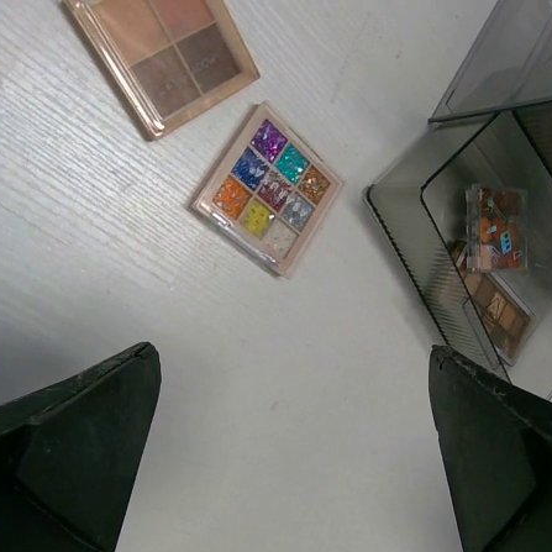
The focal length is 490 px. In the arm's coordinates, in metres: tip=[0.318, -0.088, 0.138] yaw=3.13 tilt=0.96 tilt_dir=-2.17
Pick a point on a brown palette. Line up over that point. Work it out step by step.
Brown palette: at (161, 56)
Where the gripper would land: (149, 307)
Error right in the image ≈ 0.007 m
Error up in the image ≈ 0.120 m
Image right, in the arm's axes = (cos(yaw), sin(yaw)) = (cos(3.13), sin(3.13)) = (-1.000, 0.012)
Image up, in the arm's axes = (-sin(yaw), cos(yaw)) = (-0.012, -1.000)
Move = error right × image right + error up × image up = 0.007 × (-1.000, 0.012) + 0.120 × (-0.012, -1.000) = (-0.008, -0.120) m
Goal = tip + move = (0.318, -0.088) + (-0.008, -0.120) = (0.310, -0.208) m
Distance to move = √((-0.008)² + (-0.120)²) = 0.120 m
Lined up before moving (within 0.02 m)? 0.120 ≥ 0.02, so no
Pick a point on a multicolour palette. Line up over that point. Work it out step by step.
Multicolour palette: at (267, 188)
Where the gripper would land: (149, 307)
Error right in the image ≈ 0.065 m
Error up in the image ≈ 0.063 m
Image right, in the arm's axes = (cos(yaw), sin(yaw)) = (cos(3.13), sin(3.13)) = (-1.000, 0.012)
Image up, in the arm's axes = (-sin(yaw), cos(yaw)) = (-0.012, -1.000)
Move = error right × image right + error up × image up = 0.065 × (-1.000, 0.012) + 0.063 × (-0.012, -1.000) = (-0.066, -0.062) m
Goal = tip + move = (0.318, -0.088) + (-0.066, -0.062) = (0.252, -0.150) m
Distance to move = √((-0.066)² + (-0.062)²) = 0.091 m
Lined up before moving (within 0.02 m)? 0.091 ≥ 0.02, so no
